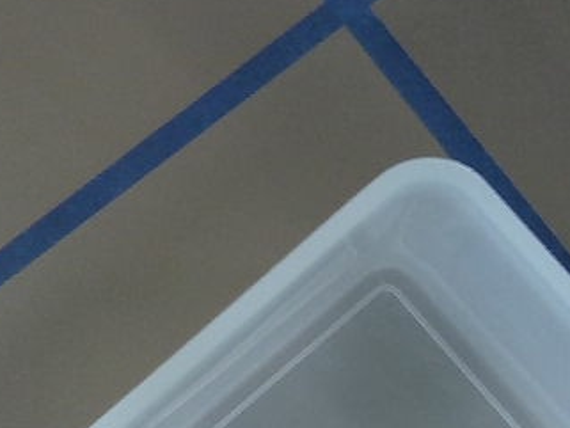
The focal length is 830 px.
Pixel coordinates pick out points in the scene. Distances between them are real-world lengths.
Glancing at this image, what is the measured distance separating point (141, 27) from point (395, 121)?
89 mm

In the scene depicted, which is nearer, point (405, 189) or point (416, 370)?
point (405, 189)

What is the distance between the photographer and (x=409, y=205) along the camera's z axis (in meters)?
0.179

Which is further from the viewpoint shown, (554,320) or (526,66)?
(526,66)

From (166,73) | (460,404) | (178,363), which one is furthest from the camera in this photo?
(166,73)

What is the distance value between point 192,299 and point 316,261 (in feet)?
0.359

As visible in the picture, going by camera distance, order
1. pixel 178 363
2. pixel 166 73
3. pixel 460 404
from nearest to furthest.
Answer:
pixel 178 363 < pixel 460 404 < pixel 166 73

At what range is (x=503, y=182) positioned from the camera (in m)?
0.265

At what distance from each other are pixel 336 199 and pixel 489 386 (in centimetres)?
7.5

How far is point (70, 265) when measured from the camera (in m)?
0.267

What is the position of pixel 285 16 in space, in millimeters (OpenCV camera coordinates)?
(0, -64, 276)

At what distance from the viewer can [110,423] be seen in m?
0.157

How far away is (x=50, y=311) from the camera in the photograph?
26.5 cm

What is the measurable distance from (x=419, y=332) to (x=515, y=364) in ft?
0.099

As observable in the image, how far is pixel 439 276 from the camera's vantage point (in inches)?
10.02

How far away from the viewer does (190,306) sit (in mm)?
263

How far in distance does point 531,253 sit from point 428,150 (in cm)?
11.2

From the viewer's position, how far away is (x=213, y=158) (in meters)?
0.270

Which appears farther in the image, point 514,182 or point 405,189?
point 514,182

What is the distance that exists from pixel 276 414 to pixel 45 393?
0.075 m

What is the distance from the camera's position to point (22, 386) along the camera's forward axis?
26.1cm

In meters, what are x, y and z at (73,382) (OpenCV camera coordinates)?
(-0.068, 0.054, 0.261)

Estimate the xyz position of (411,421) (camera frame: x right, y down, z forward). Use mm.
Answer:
(39, 64, 253)
